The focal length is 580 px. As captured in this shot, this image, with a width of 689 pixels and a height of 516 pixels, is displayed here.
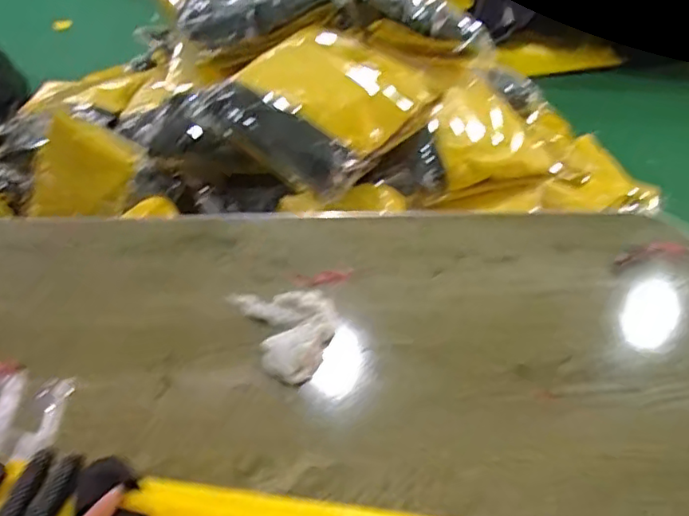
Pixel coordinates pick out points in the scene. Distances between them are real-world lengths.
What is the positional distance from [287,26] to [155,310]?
0.507 metres

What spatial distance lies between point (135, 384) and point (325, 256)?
0.787ft

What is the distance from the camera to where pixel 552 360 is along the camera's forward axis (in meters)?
0.542

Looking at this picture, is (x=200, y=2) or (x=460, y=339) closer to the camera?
(x=460, y=339)

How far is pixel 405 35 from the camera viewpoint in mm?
902

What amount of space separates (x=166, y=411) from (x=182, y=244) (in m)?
0.226

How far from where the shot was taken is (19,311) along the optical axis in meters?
0.617

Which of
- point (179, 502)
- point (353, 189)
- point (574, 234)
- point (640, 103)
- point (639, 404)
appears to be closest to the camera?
point (179, 502)

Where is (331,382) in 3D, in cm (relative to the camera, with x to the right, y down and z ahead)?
(-1.2, 11.3, 52.5)

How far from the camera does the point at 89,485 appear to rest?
0.457 m

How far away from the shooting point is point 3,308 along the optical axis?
2.027 ft

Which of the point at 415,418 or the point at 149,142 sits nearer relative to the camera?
the point at 415,418

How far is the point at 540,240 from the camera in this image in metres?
0.669

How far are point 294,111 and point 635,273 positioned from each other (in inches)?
17.70

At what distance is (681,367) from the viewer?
1.741 ft

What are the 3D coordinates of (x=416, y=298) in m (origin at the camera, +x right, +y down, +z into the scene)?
(0.076, 0.042, 0.607)

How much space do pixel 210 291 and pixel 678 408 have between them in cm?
46.5

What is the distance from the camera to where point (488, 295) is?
2.011ft

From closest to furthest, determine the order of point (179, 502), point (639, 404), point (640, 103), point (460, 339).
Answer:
point (179, 502), point (639, 404), point (460, 339), point (640, 103)

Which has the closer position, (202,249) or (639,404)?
(639,404)

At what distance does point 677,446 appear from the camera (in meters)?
0.465

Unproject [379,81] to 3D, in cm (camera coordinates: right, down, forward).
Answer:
(5.1, -25.2, 82.6)

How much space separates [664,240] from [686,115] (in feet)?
3.997
